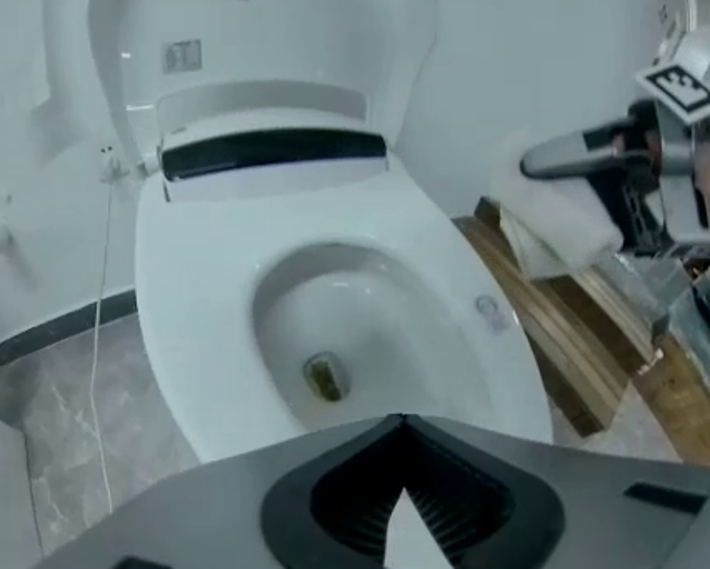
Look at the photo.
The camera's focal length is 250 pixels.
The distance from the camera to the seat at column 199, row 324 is 20.1 centimeters.
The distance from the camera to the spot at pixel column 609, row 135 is 11.8 centimeters.
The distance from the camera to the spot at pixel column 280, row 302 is 41.8 centimeters.
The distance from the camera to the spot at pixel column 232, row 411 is 16.9 centimeters.
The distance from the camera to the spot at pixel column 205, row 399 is 16.8 centimeters.
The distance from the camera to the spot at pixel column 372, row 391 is 43.7 centimeters.
